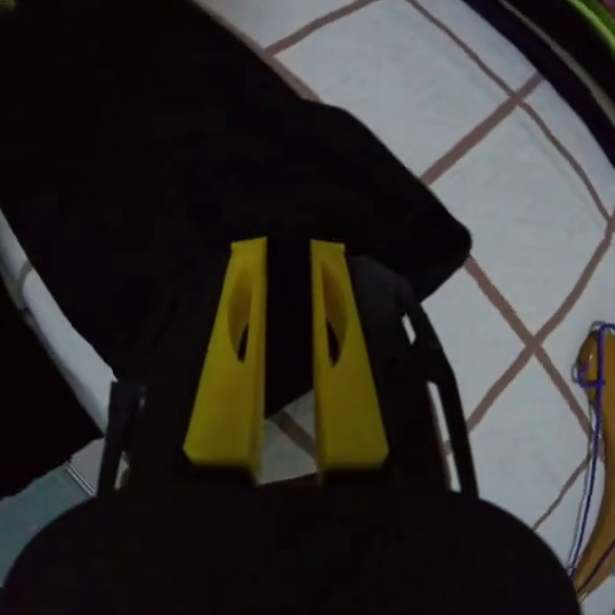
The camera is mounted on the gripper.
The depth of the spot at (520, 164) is 0.37 m.
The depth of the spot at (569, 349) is 0.38 m.
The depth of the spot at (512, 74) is 0.37 m.
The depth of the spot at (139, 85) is 0.31 m.
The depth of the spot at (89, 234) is 0.31 m.
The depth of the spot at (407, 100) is 0.36 m.
